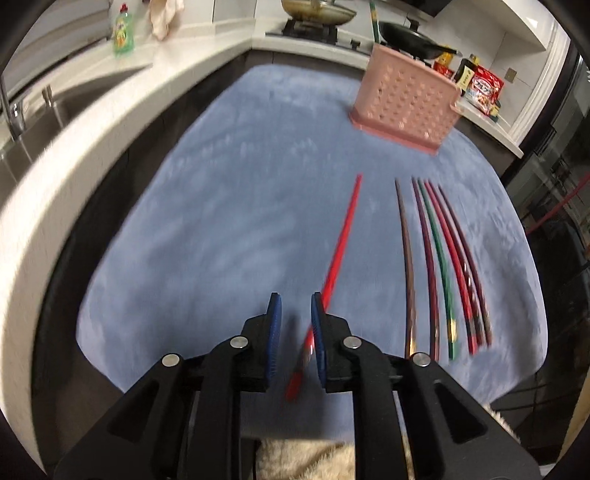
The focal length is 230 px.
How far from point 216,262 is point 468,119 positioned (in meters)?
1.02

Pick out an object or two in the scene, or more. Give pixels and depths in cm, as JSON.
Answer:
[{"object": "red chopstick", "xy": [341, 244], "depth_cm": 20.1}, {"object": "blue cloth", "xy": [221, 222], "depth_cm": 19.1}, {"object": "pink perforated utensil basket", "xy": [409, 100], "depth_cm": 26.9}]

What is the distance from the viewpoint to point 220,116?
0.924 feet

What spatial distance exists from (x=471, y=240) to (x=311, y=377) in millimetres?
278

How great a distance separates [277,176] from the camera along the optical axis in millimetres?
231

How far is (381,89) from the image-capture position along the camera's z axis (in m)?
0.27

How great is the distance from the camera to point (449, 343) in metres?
0.17

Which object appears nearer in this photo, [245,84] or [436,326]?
[436,326]

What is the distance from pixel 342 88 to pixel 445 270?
0.45 metres

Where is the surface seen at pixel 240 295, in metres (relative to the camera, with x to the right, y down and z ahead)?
(-0.041, 0.041, 0.161)

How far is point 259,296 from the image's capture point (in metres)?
0.16

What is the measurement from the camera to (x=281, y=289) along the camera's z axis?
16.9 centimetres

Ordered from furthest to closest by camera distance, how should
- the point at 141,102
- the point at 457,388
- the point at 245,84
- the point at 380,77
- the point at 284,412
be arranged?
the point at 245,84 > the point at 380,77 > the point at 141,102 > the point at 284,412 > the point at 457,388

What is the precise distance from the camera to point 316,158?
0.26 meters

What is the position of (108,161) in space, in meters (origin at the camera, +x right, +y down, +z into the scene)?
(-0.200, -0.084, 0.169)

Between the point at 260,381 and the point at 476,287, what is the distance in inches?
10.78

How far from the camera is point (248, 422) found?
0.372 feet

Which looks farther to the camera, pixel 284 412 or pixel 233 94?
pixel 233 94
